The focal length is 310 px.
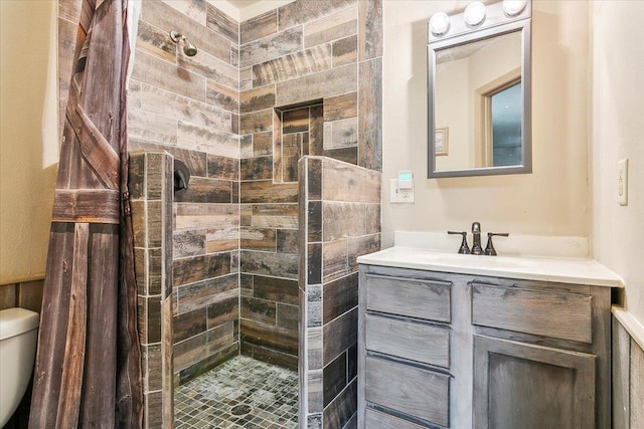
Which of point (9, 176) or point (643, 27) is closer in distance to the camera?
point (643, 27)

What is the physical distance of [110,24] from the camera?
1180 millimetres

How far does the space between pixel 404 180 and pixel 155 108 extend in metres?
1.55

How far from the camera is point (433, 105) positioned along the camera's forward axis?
168 centimetres

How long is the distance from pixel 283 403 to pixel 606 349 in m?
1.53

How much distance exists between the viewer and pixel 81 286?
1128 mm

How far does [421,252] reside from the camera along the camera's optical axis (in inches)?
65.3

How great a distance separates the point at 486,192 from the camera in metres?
1.60

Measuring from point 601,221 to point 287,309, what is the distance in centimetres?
177

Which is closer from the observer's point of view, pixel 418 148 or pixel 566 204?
pixel 566 204

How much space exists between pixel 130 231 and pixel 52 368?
1.82 feet

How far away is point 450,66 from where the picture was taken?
5.36 feet

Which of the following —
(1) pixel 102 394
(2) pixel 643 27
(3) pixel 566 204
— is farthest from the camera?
(3) pixel 566 204

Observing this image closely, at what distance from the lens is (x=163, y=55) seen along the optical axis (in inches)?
74.3

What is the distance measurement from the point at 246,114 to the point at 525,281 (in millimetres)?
2111

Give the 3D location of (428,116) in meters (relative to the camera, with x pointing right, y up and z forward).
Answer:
(0.59, 0.54, 1.69)

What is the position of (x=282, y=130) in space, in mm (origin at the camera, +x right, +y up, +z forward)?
(-299, 637, 2311)

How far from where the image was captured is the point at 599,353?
975mm

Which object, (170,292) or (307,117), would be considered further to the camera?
(307,117)

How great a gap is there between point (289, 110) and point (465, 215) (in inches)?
56.1

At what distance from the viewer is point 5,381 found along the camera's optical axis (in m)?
1.09

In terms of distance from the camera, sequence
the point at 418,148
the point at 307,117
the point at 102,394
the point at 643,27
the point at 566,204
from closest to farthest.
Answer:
1. the point at 643,27
2. the point at 102,394
3. the point at 566,204
4. the point at 418,148
5. the point at 307,117

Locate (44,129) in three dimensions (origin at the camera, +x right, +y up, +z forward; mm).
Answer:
(-1226, 378, 1356)
